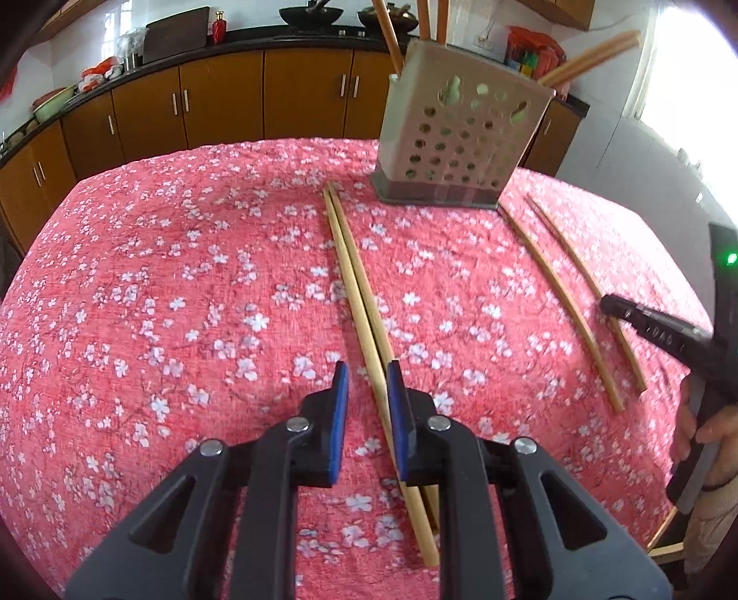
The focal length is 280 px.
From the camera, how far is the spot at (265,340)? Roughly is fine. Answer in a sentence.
The scene depth at the spot at (265,340) is 14 cm.

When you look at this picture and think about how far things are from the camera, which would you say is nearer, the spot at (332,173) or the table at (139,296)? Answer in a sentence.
Between the spot at (332,173) and the table at (139,296), the one that comes first in depth is the table at (139,296).

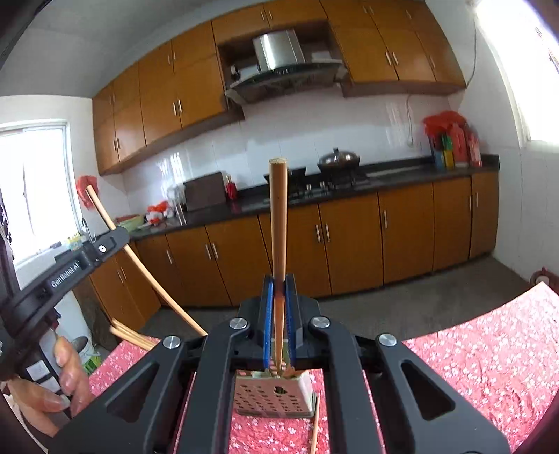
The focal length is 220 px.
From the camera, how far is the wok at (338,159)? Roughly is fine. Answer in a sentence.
The scene depth at the wok at (338,159) is 135 cm.

